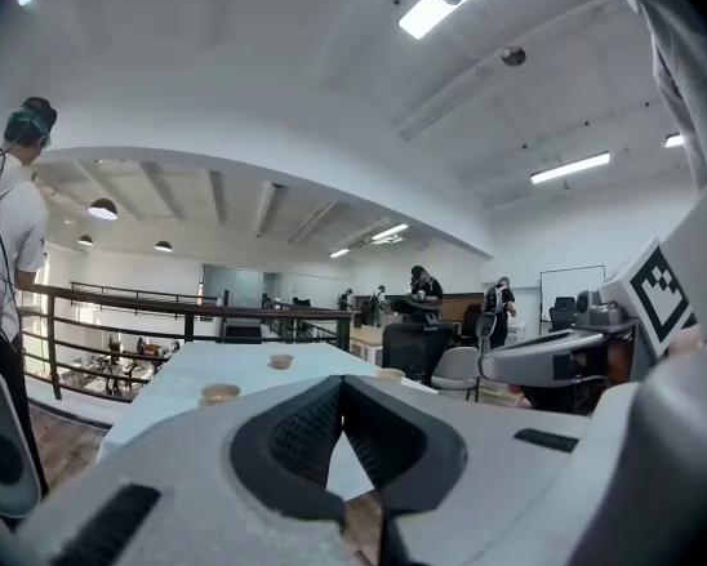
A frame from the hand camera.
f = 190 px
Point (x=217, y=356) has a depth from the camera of 2.7 ft.
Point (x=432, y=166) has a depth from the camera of 8.7 ft.
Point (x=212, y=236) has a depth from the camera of 15.9 ft.
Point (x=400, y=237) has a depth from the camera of 15.9 ft.
